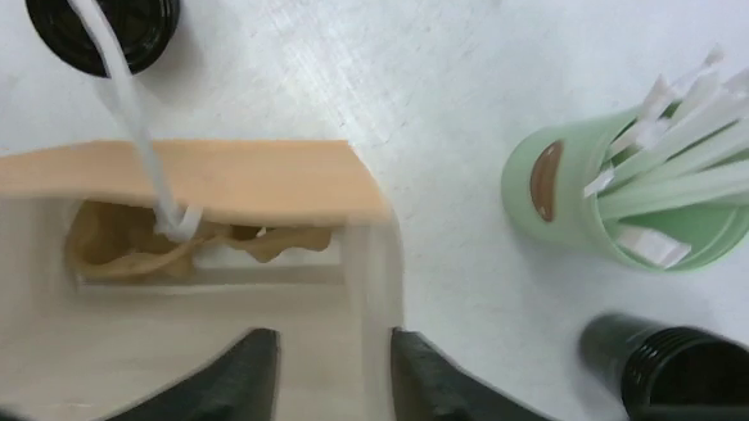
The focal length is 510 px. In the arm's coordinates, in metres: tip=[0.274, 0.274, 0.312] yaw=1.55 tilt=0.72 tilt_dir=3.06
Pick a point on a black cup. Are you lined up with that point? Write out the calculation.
Black cup: pixel (650, 362)
Going straight down, the gripper lands at: (312, 222)
Offset right in the picture ≈ 0.236 m
Offset up in the picture ≈ -0.088 m
Picture right, in the arm's axes = (cos(yaw), sin(yaw)) = (cos(1.55), sin(1.55)) = (0.021, 1.000)
Picture up, in the arm's axes = (-sin(yaw), cos(yaw)) = (-1.000, 0.021)
Move = offset right × picture right + offset up × picture up = 0.236 × (0.021, 1.000) + (-0.088) × (-1.000, 0.021) = (0.093, 0.234) m
Goal = tip + move = (0.274, 0.274) + (0.093, 0.234) = (0.367, 0.508) m
Length of the move = √(0.093² + 0.234²) = 0.252 m
Lined up (within 0.02 m)? 0.252 ≥ 0.02, so no
